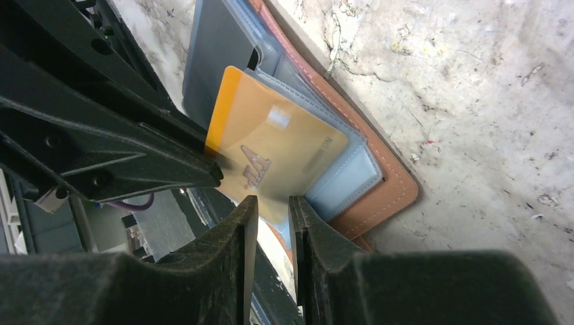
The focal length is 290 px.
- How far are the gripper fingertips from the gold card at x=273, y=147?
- 1.3 inches.
